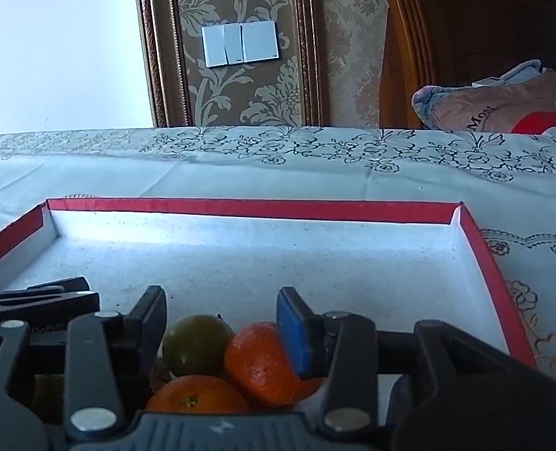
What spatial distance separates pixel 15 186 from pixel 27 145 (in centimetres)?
21.1

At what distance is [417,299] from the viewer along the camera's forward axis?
0.792ft

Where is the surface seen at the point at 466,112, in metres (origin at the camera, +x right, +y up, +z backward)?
(0.448, 0.253, -0.923)

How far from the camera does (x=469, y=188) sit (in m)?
0.375

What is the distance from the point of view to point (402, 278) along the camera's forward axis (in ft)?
0.853

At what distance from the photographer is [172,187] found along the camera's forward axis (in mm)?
415

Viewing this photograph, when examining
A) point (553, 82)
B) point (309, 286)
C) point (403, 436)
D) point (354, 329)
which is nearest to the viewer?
point (403, 436)

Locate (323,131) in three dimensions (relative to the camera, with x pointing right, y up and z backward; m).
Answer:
(0.060, 0.121, -0.551)

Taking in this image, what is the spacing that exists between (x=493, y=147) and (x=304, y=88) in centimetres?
61.6

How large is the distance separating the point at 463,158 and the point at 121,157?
404 millimetres

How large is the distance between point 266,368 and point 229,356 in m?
0.018

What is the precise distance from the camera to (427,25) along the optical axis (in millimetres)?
1028

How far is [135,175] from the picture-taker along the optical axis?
45.1 centimetres

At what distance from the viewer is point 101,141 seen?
59.0 centimetres

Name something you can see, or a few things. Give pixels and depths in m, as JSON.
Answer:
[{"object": "cushion", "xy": [502, 105], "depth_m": 0.917}, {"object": "red-edged tray", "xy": [490, 262], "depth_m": 0.215}, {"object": "white wall switch", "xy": [239, 50], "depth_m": 0.890}]

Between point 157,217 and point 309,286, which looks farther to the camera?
point 157,217

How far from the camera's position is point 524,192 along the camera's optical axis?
0.358 m

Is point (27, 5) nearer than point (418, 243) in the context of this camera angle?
No
